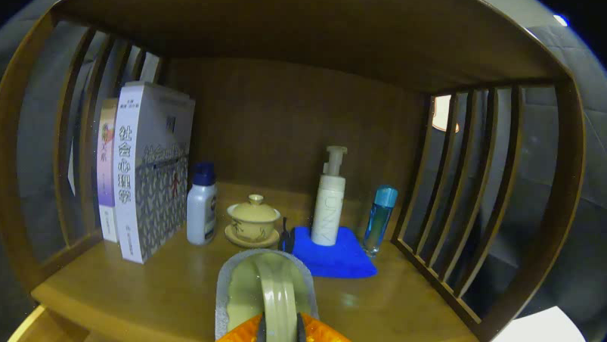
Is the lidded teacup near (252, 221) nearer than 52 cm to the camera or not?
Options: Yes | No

Yes

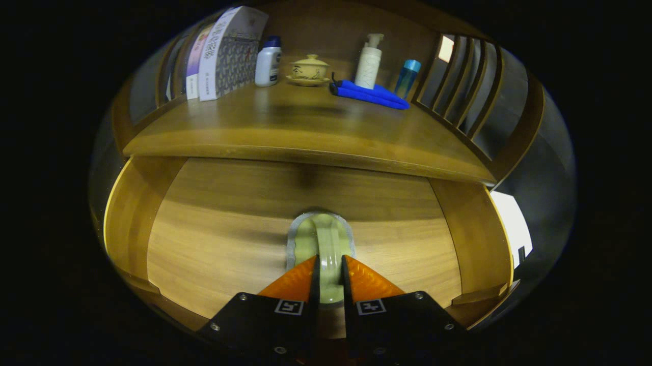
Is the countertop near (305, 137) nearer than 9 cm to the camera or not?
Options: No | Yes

No

